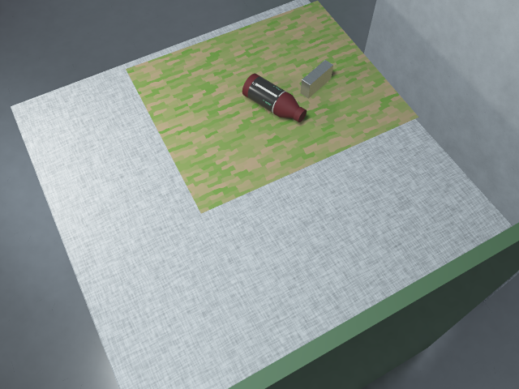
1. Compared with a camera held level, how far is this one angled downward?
60 degrees
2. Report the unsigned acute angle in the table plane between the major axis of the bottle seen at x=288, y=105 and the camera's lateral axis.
38 degrees
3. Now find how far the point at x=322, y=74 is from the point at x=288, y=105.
11.8cm
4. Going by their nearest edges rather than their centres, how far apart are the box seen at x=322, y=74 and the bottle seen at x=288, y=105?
4.0cm
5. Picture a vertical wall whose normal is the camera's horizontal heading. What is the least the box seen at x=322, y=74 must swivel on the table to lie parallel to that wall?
48 degrees
